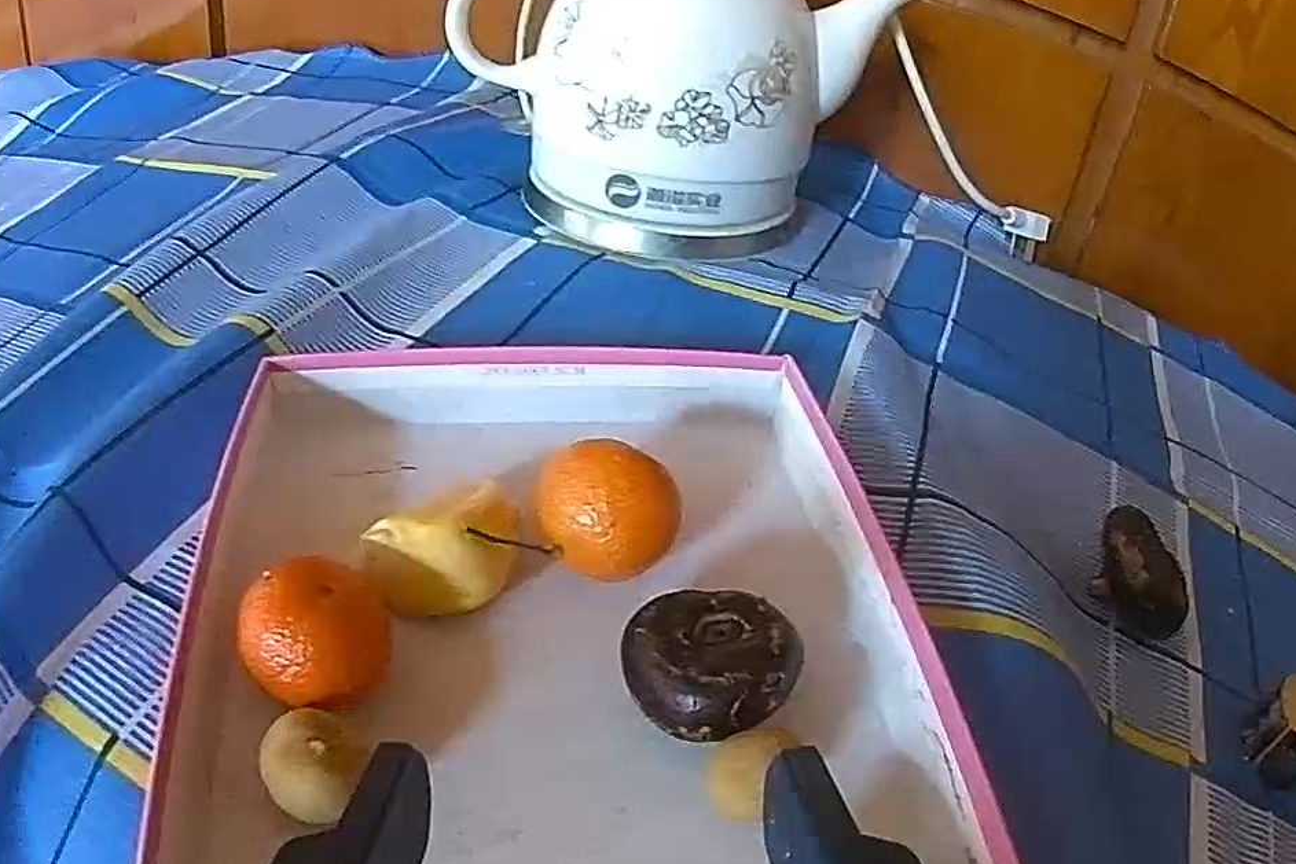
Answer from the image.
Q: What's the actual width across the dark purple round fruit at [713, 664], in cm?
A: I'd say 4.6 cm.
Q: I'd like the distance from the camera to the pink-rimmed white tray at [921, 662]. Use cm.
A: I'd estimate 20.5 cm.
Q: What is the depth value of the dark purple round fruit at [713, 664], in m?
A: Around 0.202 m.
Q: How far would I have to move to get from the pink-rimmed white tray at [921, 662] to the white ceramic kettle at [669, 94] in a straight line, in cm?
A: Looks like 27.9 cm.
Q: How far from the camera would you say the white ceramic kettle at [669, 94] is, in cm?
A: Roughly 34.7 cm.
